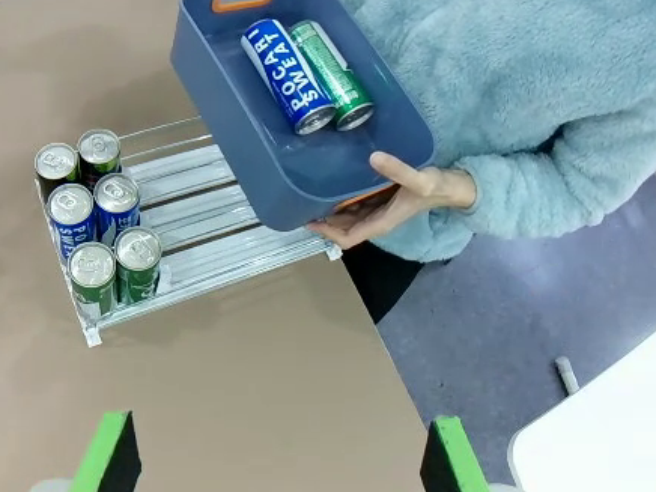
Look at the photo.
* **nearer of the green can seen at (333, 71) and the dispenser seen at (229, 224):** The green can
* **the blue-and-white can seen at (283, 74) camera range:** 22.4 inches
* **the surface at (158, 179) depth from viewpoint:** 29.4 inches
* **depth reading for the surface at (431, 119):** 25.0 inches
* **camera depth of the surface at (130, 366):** 24.9 inches
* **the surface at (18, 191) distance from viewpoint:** 26.5 inches
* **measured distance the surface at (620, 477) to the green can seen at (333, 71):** 32.6 inches
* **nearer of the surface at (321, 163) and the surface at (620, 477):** The surface at (321, 163)
